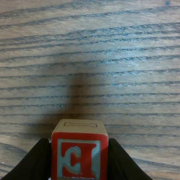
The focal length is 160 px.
Could you estimate how far the red-lettered cube near (79, 149) is from the fingertips of the gripper? -> 1.8 centimetres
